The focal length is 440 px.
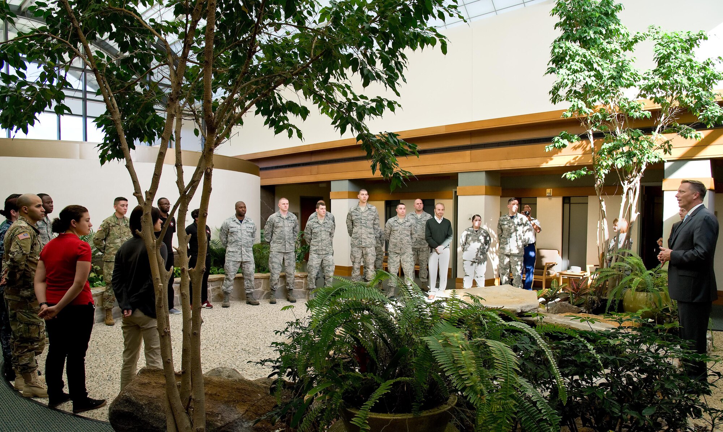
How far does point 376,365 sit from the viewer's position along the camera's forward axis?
5.84 ft

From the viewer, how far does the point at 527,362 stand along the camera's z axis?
1.94 m

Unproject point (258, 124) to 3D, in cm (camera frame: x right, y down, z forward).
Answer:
(-307, -274, 1329)

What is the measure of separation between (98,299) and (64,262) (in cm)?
301

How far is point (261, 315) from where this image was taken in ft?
20.1

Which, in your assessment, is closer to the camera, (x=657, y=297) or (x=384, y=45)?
(x=384, y=45)

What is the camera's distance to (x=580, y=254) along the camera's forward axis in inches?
350

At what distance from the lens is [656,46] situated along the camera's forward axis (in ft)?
18.4

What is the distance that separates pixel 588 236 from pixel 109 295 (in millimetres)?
8249

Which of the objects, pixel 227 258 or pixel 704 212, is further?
pixel 227 258

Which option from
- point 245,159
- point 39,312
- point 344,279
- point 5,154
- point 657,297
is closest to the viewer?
point 344,279

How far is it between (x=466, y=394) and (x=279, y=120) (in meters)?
1.97

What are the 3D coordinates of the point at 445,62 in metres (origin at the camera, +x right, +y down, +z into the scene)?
(1.75, -3.21, 9.28)

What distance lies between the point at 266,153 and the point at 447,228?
668 centimetres

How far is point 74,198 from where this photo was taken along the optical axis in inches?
336

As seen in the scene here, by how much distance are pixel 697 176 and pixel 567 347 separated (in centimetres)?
564

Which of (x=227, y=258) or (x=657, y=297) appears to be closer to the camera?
(x=657, y=297)

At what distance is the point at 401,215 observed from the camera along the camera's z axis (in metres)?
7.63

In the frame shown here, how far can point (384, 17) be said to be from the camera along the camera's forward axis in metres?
1.98

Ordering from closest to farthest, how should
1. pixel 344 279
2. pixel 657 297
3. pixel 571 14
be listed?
pixel 344 279, pixel 657 297, pixel 571 14

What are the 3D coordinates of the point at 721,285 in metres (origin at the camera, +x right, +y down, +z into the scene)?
(6.09, 1.18, 7.52)

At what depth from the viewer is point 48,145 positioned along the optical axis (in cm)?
844

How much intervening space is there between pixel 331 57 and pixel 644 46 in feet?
22.8
